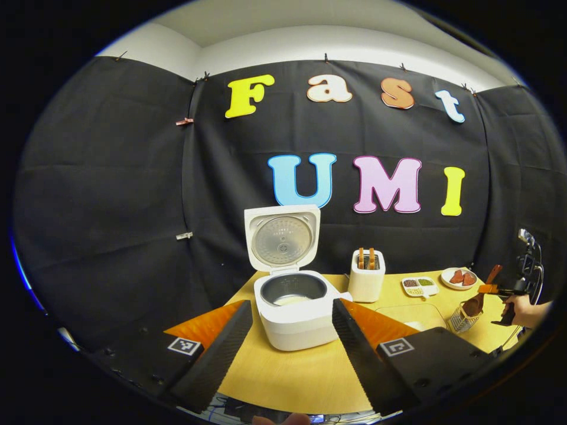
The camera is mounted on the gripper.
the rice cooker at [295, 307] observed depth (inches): 16
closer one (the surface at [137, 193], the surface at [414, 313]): surface at [414, 313]
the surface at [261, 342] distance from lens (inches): 17
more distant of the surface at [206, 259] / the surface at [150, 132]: surface at [206, 259]
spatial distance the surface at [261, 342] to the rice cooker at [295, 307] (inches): 8
